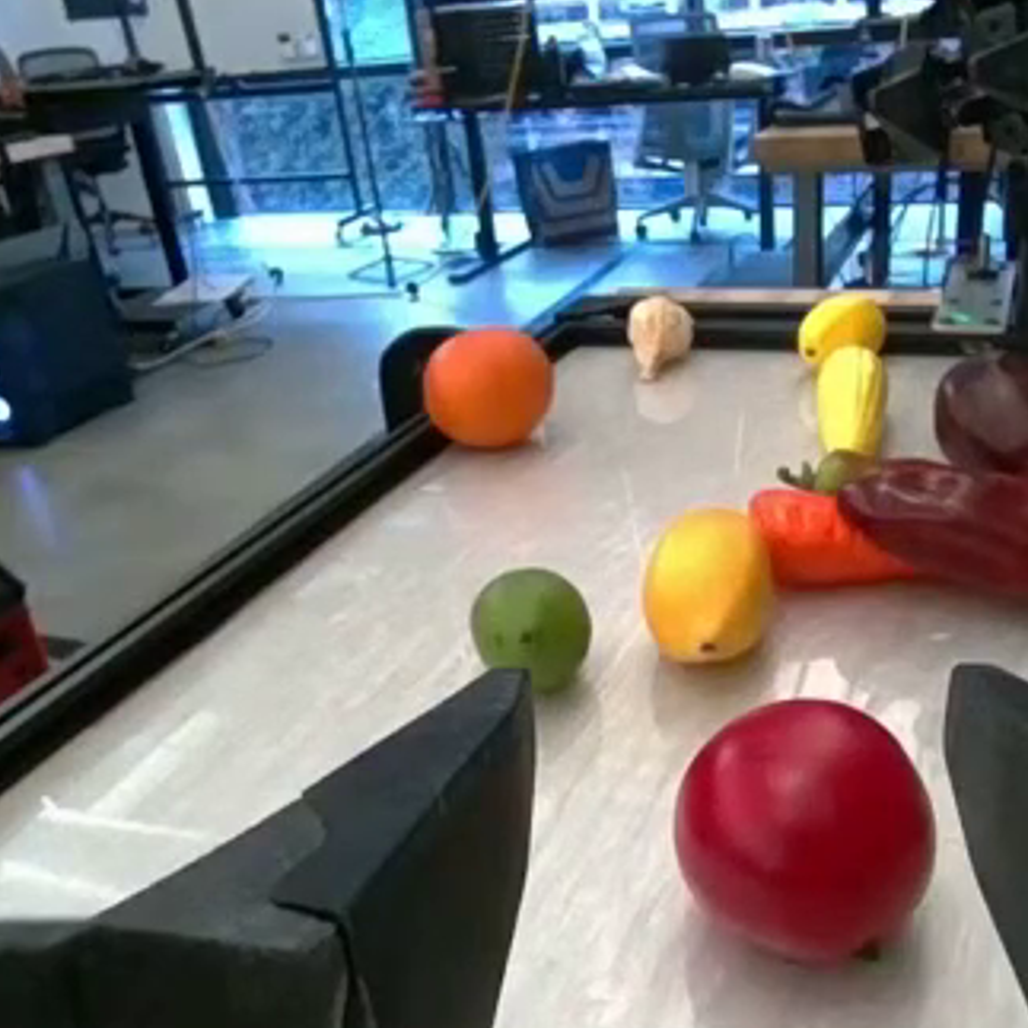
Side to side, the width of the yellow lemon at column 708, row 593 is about 0.05 metres.
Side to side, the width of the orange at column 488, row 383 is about 0.07 metres.
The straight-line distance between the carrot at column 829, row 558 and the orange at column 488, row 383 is 0.25 metres.
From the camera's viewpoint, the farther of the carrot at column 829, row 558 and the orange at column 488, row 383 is the orange.
